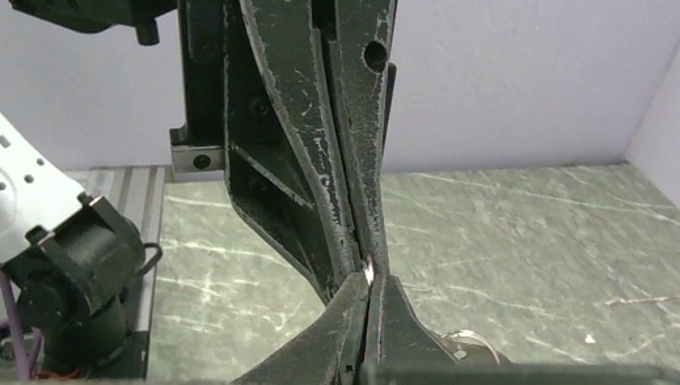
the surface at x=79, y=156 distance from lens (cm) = 75.0
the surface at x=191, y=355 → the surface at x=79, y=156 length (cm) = 35.0
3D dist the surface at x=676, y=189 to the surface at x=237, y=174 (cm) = 79.5
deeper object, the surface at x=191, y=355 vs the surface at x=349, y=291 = surface at x=191, y=355
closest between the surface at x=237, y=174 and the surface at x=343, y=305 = surface at x=343, y=305
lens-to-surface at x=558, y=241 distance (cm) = 69.8
